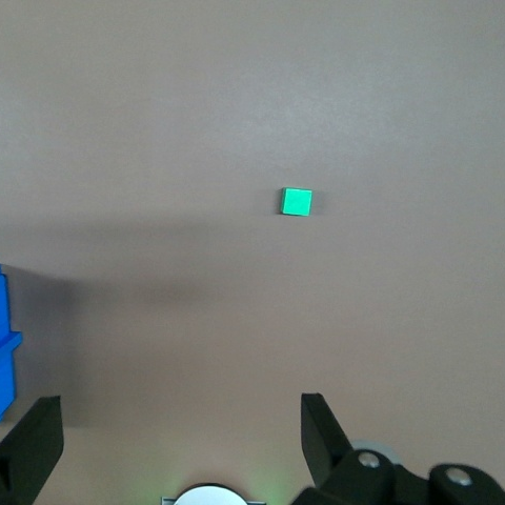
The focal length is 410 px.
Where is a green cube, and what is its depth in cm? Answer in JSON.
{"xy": [296, 200], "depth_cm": 56.3}
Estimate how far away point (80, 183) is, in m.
0.61
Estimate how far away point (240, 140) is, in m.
0.57
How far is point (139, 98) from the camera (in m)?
0.57
